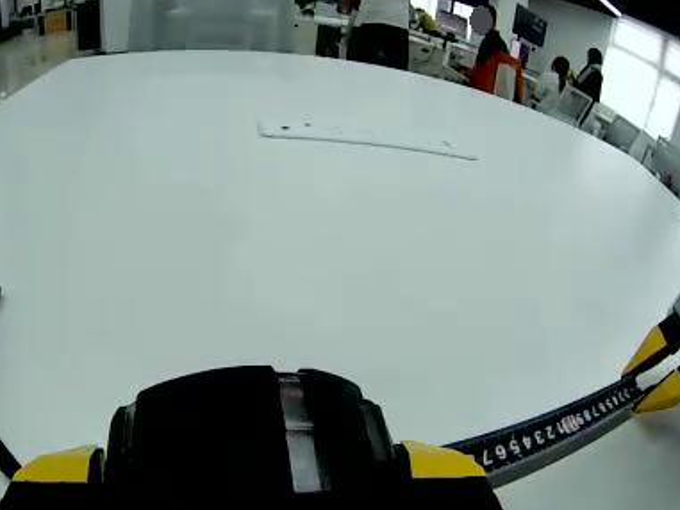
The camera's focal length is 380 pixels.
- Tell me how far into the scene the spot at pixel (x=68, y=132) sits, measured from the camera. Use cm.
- It's 34.8 cm away.
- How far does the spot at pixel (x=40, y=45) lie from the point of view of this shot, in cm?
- Close to 339.2 cm.
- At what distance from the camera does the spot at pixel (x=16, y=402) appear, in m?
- Roughly 0.124 m.
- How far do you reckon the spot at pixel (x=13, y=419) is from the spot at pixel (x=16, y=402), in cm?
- Just about 1.0 cm.
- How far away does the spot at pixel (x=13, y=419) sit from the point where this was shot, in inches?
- 4.6 in, roughly.
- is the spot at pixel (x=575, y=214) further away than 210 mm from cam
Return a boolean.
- True
